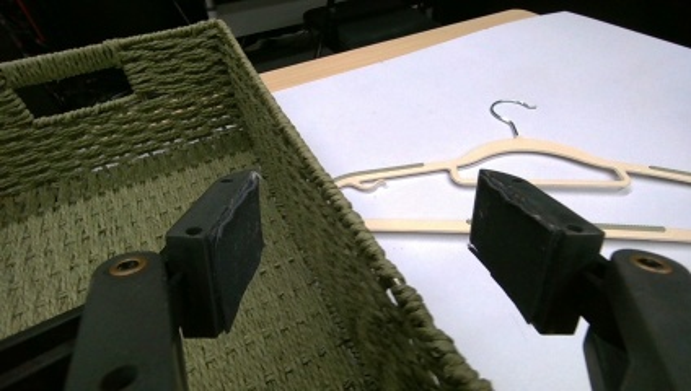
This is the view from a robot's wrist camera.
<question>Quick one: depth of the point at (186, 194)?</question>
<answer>about 32.0cm</answer>
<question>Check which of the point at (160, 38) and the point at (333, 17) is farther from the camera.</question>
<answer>the point at (333, 17)</answer>
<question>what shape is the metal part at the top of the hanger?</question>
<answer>it's a curved, open hook.</answer>
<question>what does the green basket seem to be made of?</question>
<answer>woven cord or rope</answer>
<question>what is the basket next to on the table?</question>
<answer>it's next to a cream-coloured clothes hanger.</answer>
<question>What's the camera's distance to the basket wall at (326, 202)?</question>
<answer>about 15.8cm</answer>
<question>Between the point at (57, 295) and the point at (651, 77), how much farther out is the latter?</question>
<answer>about 20.5cm</answer>
